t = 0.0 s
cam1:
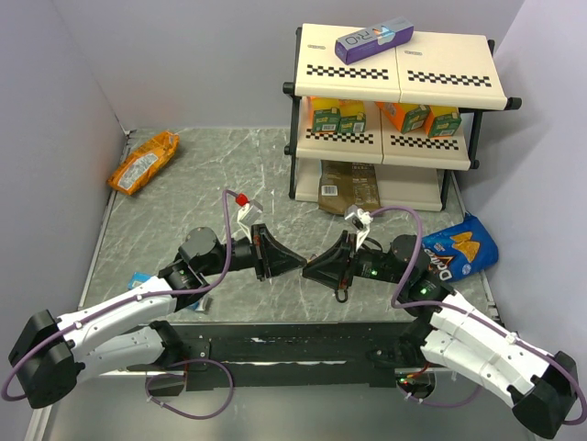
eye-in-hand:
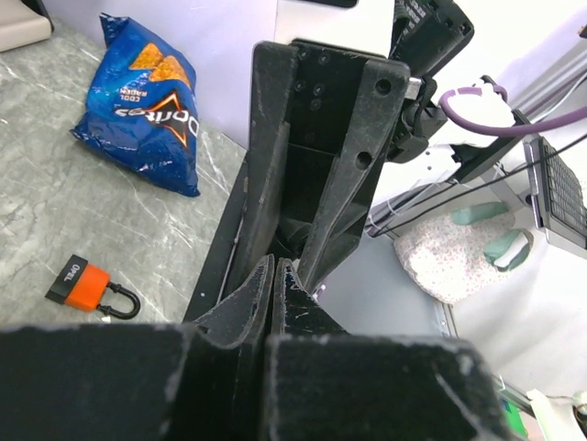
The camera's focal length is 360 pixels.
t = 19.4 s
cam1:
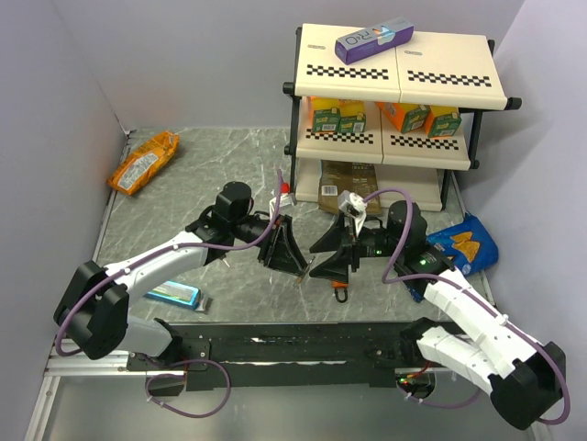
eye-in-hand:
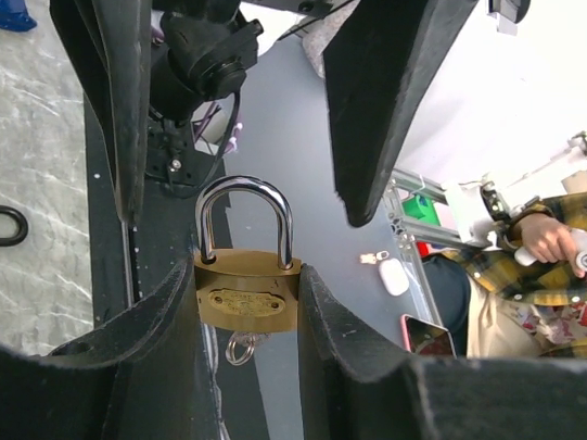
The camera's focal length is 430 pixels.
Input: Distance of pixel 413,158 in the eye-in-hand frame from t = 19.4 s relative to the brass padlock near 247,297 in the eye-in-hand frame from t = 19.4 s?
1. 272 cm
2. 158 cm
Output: 2
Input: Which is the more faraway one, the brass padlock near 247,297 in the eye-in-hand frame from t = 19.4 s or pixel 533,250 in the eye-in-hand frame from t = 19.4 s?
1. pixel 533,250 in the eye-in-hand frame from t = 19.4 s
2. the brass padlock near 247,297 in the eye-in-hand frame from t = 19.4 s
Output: 1
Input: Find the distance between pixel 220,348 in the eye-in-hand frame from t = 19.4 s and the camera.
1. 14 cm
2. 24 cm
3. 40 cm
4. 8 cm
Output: 3
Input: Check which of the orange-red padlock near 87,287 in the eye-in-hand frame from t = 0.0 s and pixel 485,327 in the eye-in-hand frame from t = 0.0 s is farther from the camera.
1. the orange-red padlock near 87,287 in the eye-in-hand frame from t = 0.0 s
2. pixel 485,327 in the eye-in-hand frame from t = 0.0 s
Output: 2
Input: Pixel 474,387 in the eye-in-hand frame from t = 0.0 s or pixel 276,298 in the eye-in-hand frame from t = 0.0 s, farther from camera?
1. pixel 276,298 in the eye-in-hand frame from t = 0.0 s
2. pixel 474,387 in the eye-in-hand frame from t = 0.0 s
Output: 1
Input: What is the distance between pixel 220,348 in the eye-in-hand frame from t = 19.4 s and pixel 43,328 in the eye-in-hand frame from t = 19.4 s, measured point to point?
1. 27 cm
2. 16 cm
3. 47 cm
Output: 2
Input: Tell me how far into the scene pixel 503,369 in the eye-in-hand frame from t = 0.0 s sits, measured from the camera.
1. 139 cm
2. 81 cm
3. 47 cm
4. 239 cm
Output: 1
